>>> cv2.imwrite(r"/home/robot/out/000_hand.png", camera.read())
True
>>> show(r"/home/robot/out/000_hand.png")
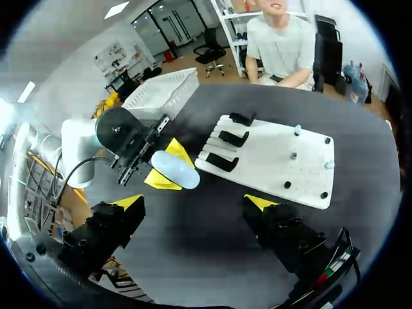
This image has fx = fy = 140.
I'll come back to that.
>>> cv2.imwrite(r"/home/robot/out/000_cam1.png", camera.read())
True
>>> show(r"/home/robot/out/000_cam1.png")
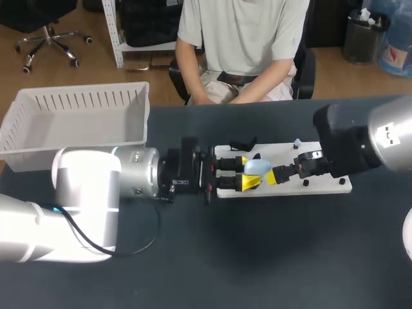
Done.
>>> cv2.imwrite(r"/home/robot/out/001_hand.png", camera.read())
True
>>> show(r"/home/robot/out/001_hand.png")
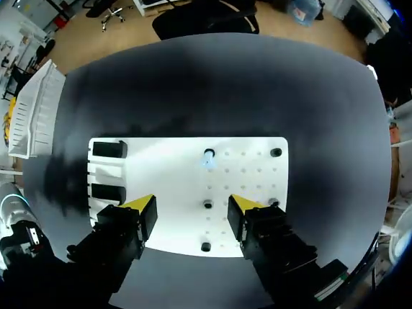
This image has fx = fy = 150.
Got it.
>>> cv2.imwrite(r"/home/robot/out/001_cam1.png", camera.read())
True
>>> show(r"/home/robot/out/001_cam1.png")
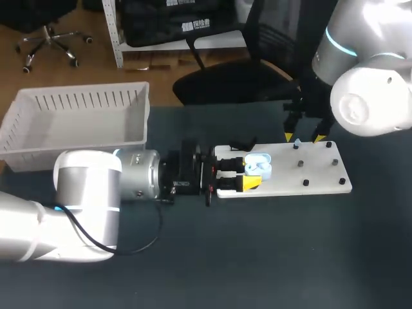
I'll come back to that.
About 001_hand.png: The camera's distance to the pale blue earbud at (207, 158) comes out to 17.4 cm.
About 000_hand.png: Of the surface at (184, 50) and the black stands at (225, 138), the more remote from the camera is the surface at (184, 50).
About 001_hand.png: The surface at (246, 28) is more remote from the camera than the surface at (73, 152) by 34.7 cm.
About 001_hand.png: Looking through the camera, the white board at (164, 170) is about 18.6 cm away.
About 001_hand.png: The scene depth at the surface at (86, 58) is 114.1 cm.
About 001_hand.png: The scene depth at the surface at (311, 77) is 18.1 cm.
